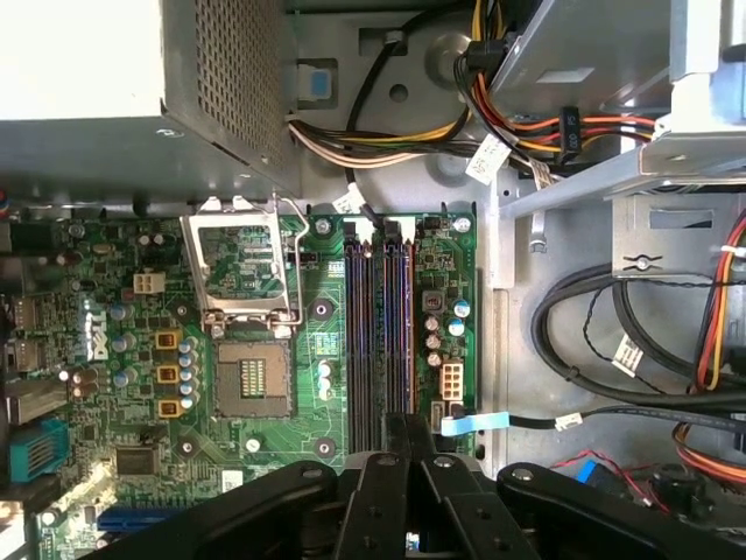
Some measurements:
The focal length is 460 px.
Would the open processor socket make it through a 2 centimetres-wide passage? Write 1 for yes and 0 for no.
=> 0
